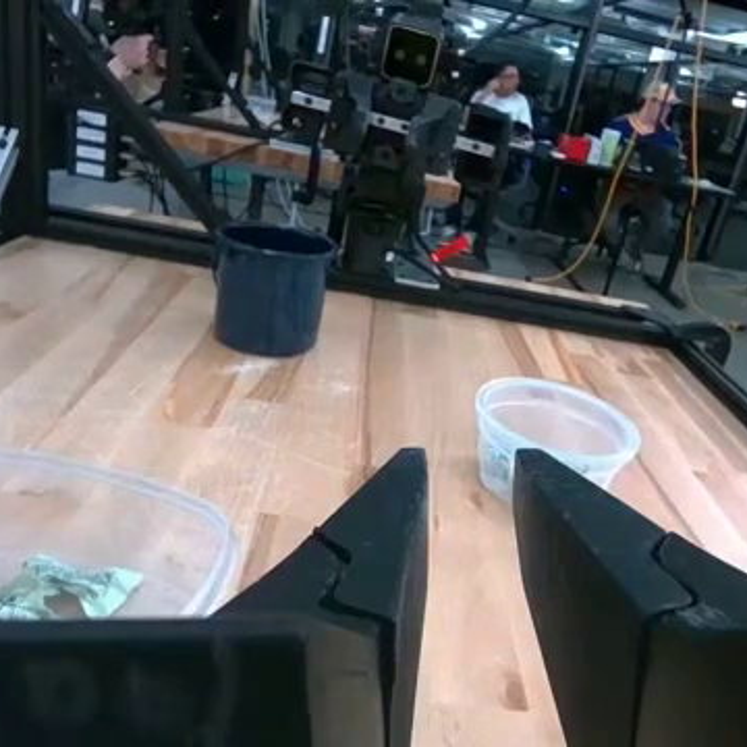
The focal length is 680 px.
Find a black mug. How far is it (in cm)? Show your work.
Position in the image: (270, 262)
Edges: (216, 280), (322, 301)
Size in pixels = sqrt((322 - 216)**2 + (301 - 280)**2) = 108 px
Actual size ~ 8.4 cm
Distance = focal length * actual size / size in pixels = 680 * 8.4 / 108 = 52.9 cm
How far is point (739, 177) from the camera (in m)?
4.048
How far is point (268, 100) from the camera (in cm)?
190.3
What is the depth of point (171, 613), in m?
0.298
